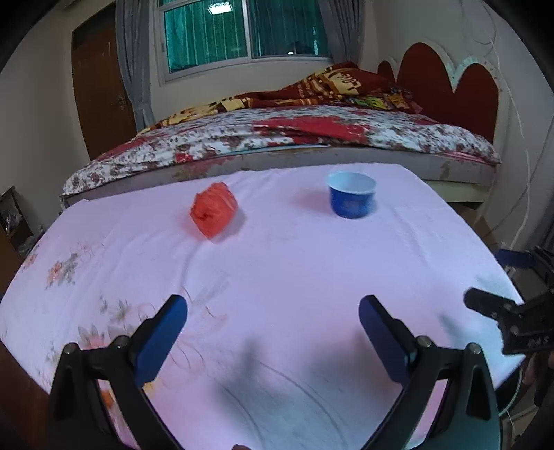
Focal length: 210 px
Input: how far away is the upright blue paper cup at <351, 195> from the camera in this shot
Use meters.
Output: 0.287 meters.
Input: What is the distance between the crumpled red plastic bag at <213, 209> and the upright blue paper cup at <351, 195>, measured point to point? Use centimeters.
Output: I get 19.8 centimeters.
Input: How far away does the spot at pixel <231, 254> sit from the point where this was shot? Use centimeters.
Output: That's 28.3 centimeters.
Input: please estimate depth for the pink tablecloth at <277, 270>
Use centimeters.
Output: It's 25.4 centimeters away.
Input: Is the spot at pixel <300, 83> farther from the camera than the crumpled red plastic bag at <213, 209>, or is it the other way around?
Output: The farther one is the spot at pixel <300, 83>.
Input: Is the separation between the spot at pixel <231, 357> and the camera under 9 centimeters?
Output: No.
